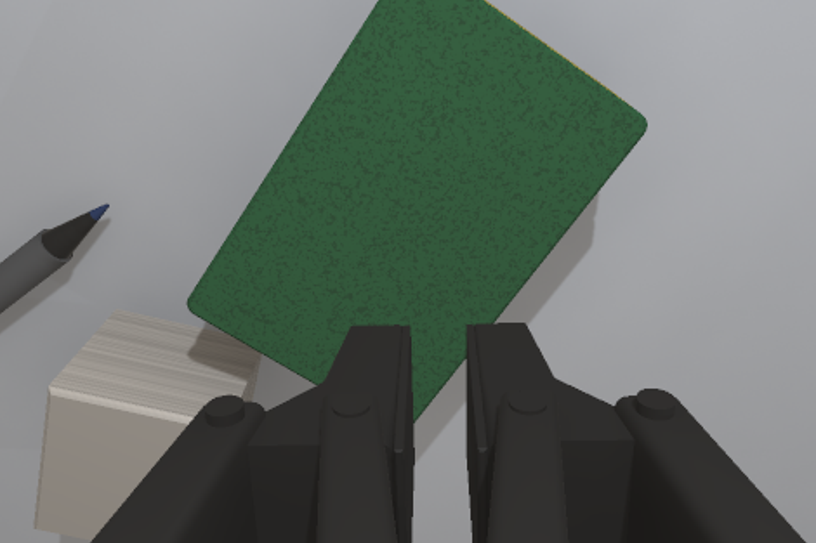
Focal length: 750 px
For alignment with the block at pixel 127,412, the direction of travel is left.
Compared with the fingertips, the point at 424,476 sits off to the side by 3 millimeters left.
Ignoring sideways offset, the sponge at pixel 417,186 is ahead of the fingertips along the gripper's pointing direction by 57 millimeters.
